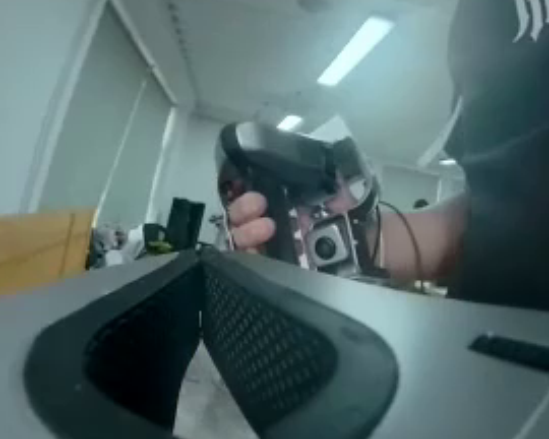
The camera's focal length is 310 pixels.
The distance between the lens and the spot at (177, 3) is 6 ft.
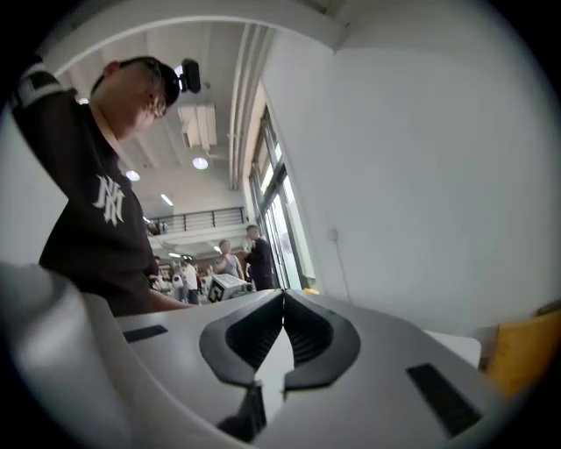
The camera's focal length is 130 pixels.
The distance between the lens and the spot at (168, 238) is 14 ft.
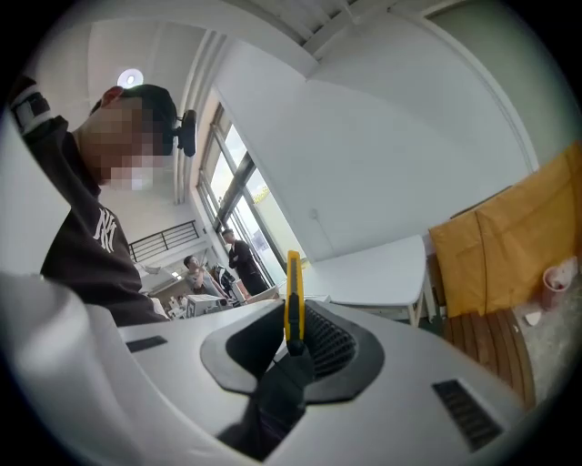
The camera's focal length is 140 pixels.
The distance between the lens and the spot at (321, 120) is 3 ft.
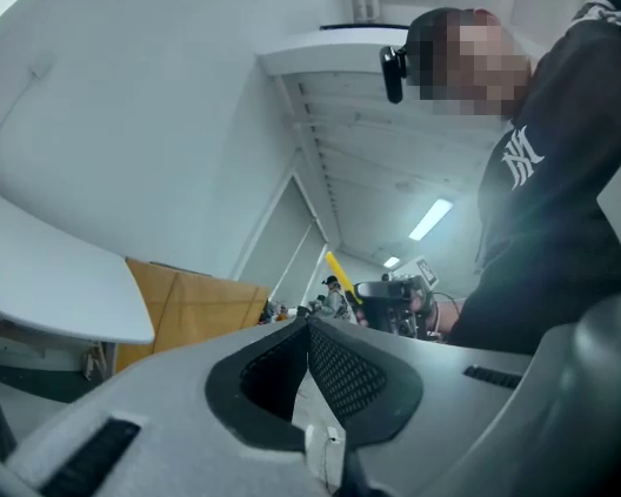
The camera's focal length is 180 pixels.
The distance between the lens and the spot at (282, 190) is 6 ft.
